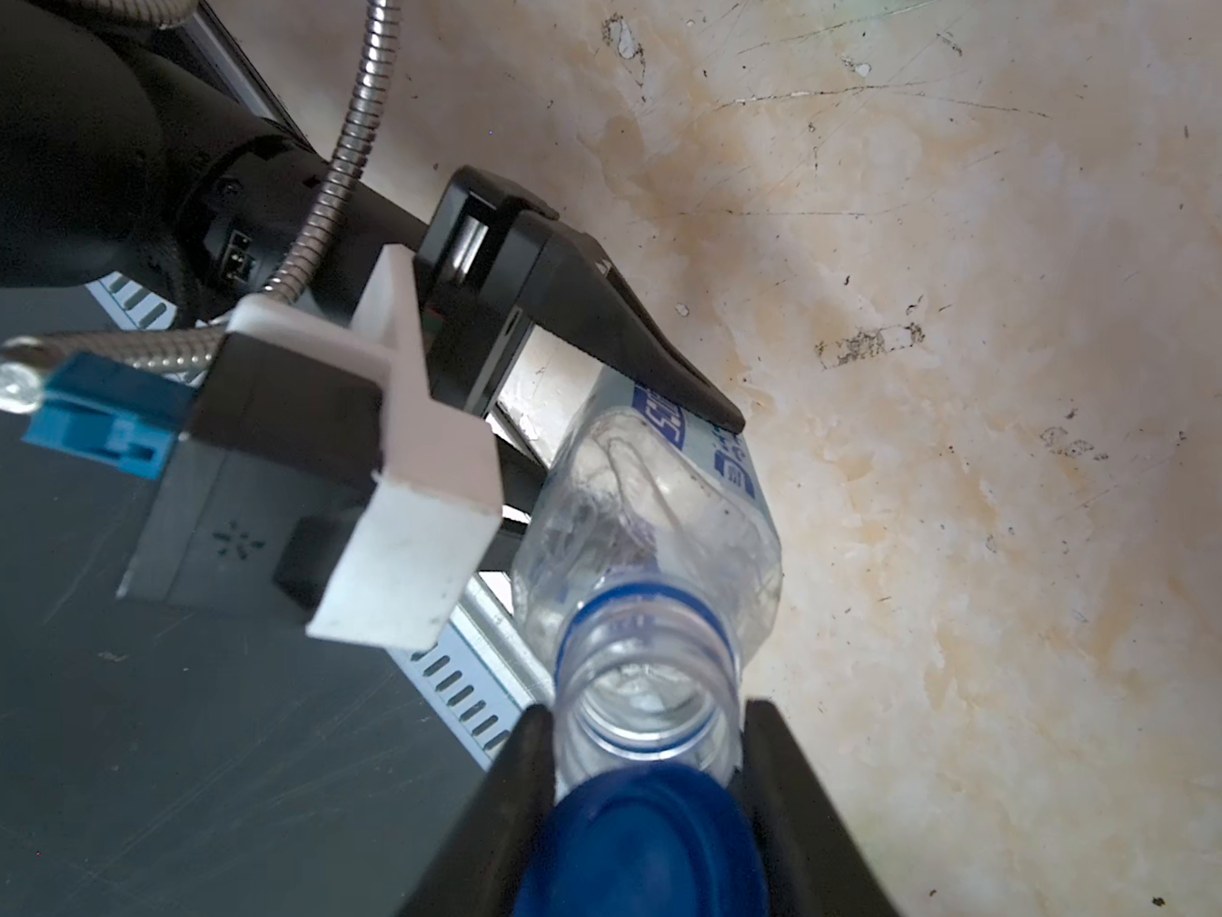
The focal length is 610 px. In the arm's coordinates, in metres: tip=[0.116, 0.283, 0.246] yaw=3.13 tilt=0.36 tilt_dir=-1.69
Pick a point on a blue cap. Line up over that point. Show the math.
Blue cap: pixel (641, 880)
Going straight down, the gripper lands at: (655, 748)
Gap right in the picture ≈ -0.003 m
Gap up in the picture ≈ 0.001 m
Picture right, in the arm's axes = (cos(yaw), sin(yaw)) = (cos(3.13), sin(3.13)) = (-1.000, 0.012)
Picture up, in the arm's axes = (-sin(yaw), cos(yaw)) = (-0.012, -1.000)
Move = gap right × picture right + gap up × picture up = -0.003 × (-1.000, 0.012) + 0.001 × (-0.012, -1.000) = (0.003, -0.001) m
Target = tip + move = (0.116, 0.283) + (0.003, -0.001) = (0.119, 0.282) m
Distance to move = √(0.003² + (-0.001)²) = 0.003 m
Lined up already (within 0.02 m)? 0.003 < 0.02, so yes
